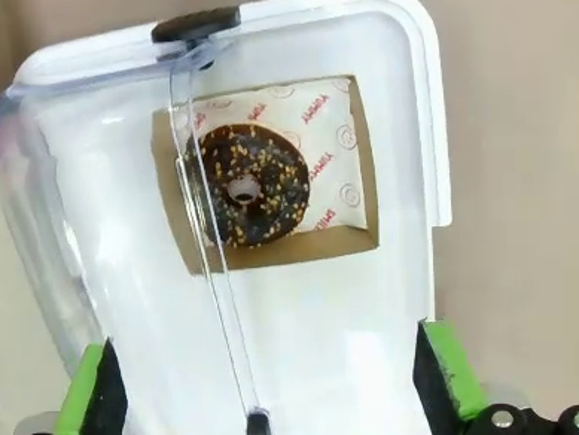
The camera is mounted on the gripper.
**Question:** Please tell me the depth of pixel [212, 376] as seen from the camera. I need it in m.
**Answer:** 0.481 meters.

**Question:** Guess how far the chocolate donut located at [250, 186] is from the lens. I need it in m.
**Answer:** 0.371 meters.

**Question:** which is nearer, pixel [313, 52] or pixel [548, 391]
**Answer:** Pixel [313, 52].

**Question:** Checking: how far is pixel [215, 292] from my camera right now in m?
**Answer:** 0.441 meters.

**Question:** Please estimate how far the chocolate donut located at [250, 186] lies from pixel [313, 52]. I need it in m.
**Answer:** 0.101 meters.

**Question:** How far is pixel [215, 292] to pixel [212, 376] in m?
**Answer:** 0.094 meters.

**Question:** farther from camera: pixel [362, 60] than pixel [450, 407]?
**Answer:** Yes.

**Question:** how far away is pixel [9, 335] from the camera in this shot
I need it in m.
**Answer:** 1.615 meters.

